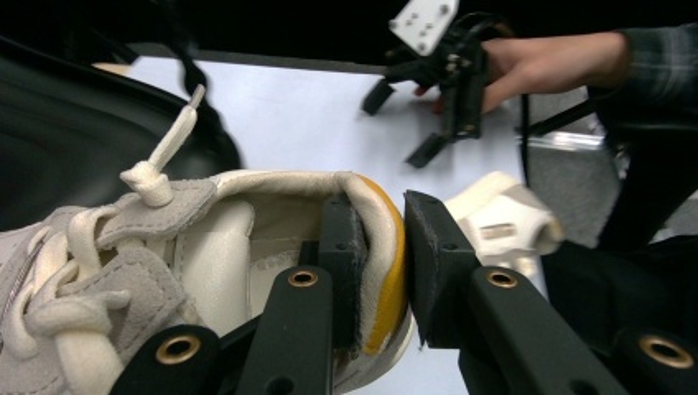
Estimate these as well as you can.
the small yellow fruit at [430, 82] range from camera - Not visible.
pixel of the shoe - [206, 264]
